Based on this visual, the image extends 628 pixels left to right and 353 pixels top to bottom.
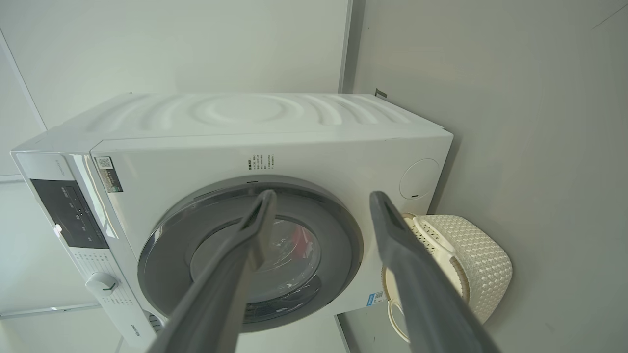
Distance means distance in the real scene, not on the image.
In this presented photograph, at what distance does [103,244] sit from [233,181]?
238 millimetres

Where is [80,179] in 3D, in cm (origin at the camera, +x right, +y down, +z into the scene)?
(-30.4, 0.6, 30.8)

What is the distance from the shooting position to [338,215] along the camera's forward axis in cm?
39.3

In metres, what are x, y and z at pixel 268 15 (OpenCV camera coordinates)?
(-0.135, -0.494, 0.742)

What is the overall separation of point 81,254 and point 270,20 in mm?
758

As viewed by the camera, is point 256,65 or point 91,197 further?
point 256,65

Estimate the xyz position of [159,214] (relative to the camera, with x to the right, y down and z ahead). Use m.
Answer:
(-0.226, 0.059, 0.357)

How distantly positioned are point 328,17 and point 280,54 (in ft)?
0.635

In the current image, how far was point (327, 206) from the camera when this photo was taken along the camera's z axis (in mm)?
380

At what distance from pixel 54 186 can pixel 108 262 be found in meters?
0.157

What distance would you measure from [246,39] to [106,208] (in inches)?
25.37

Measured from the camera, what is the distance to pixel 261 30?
76.1 centimetres

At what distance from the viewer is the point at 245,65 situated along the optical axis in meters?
0.800

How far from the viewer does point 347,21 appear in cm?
79.0

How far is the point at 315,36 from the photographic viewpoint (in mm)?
801

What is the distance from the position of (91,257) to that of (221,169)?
27.2cm

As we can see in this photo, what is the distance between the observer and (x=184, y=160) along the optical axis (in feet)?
1.075

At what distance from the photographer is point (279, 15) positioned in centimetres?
74.8

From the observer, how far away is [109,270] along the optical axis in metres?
0.402
